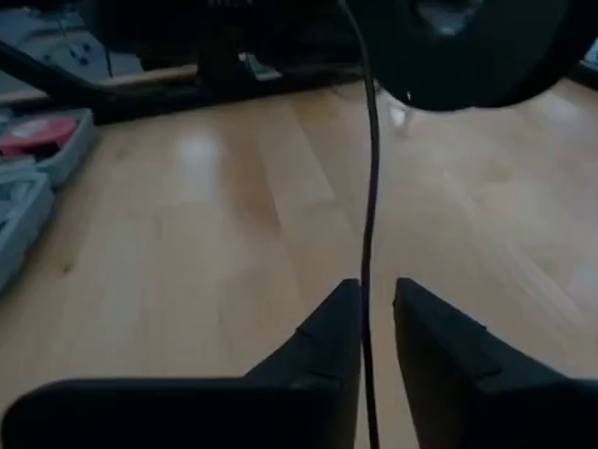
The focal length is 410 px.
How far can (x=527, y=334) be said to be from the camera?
0.179m

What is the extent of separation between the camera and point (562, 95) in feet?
1.243

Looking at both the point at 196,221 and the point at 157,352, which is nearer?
the point at 157,352

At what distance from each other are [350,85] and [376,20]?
34.5 centimetres

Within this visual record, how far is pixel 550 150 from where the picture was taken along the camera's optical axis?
11.90 inches

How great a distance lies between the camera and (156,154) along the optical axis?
379 mm

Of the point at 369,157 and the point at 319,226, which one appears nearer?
the point at 319,226

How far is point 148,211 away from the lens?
0.306 m

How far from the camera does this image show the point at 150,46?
15.7cm

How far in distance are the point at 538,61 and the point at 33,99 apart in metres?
0.506

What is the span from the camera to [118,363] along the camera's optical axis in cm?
20.3

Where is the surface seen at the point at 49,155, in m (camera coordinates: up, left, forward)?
(0.060, 0.215, 0.373)

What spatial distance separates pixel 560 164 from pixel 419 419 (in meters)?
0.279

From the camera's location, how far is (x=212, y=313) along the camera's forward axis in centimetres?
21.9

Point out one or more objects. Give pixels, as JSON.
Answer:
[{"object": "thin black wire", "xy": [373, 187]}]

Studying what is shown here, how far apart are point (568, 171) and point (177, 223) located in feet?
0.925

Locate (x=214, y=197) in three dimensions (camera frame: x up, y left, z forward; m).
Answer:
(0.020, 0.061, 0.309)

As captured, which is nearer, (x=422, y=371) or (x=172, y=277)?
(x=422, y=371)
